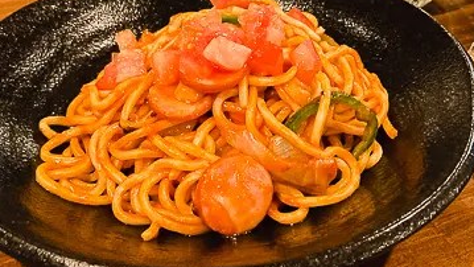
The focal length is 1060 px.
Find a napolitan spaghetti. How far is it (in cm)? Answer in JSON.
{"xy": [218, 123], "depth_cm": 47.8}
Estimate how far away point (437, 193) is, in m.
0.42
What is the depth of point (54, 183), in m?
0.46
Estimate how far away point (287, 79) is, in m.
0.50
